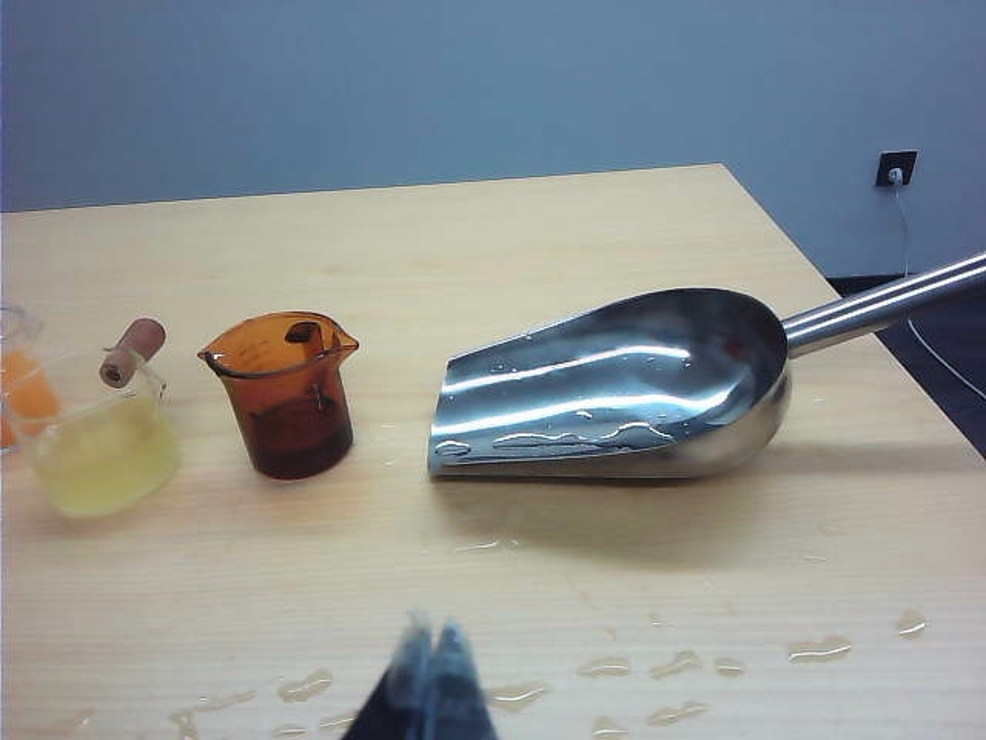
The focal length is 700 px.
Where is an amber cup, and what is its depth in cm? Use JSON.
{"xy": [285, 396], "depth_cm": 30.8}
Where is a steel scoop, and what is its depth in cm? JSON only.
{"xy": [618, 387], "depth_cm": 34.3}
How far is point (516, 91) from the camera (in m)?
1.559
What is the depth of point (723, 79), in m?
1.620
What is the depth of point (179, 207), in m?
0.671
